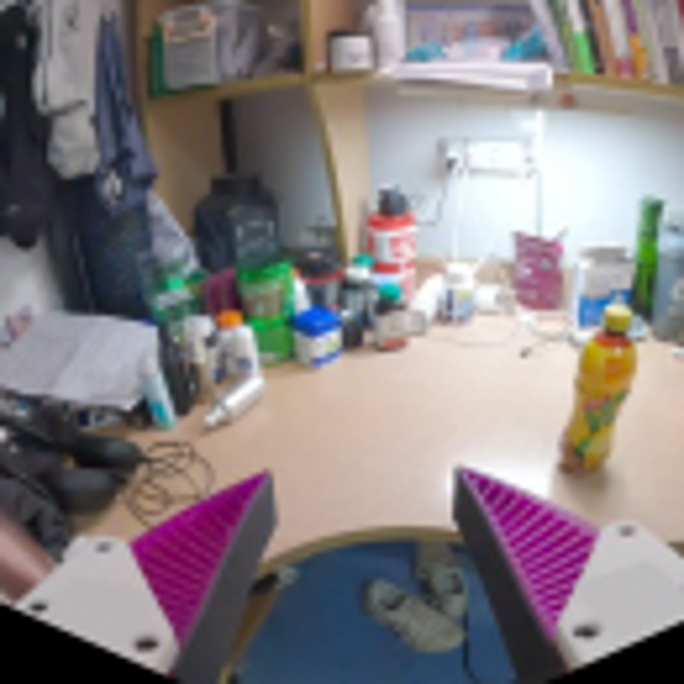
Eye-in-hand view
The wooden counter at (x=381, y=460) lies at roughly 568 millimeters from the camera.
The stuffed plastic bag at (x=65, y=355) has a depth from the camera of 640 millimeters.
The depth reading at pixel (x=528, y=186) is 952 millimeters.
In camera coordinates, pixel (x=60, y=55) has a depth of 492 millimeters.
